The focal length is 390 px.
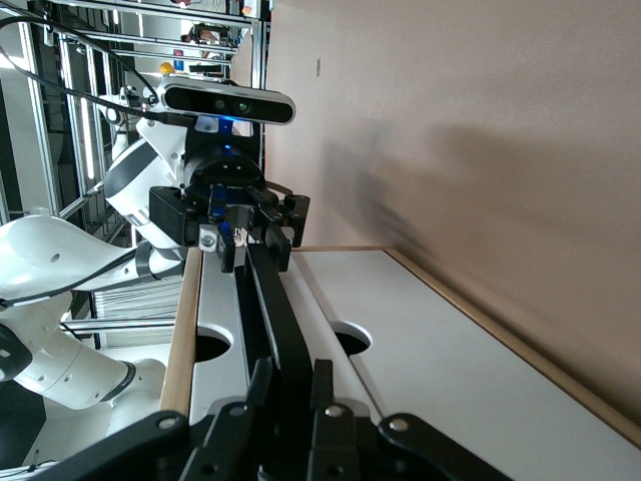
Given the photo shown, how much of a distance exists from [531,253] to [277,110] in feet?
0.71

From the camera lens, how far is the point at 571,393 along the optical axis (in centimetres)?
18.5

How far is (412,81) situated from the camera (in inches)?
14.58

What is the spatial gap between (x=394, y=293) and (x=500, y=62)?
172 millimetres

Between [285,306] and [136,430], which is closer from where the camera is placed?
[136,430]

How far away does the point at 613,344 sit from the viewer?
0.18 meters

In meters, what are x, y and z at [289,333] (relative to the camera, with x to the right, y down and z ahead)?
(-0.014, 0.038, 0.162)

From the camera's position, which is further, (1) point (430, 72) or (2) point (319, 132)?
(2) point (319, 132)

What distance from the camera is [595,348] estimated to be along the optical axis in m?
0.19

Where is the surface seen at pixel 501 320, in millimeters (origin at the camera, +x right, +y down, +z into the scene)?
(119, 52, 258)

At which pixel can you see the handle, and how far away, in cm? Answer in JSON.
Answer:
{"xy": [280, 321], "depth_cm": 17.1}

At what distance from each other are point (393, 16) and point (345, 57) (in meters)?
0.16

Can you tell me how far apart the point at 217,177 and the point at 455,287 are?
0.21m

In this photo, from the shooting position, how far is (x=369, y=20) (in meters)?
0.47

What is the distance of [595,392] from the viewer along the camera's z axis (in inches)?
7.57

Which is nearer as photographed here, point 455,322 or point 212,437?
point 212,437

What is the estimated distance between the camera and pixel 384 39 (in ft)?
1.41

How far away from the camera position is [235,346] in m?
0.20
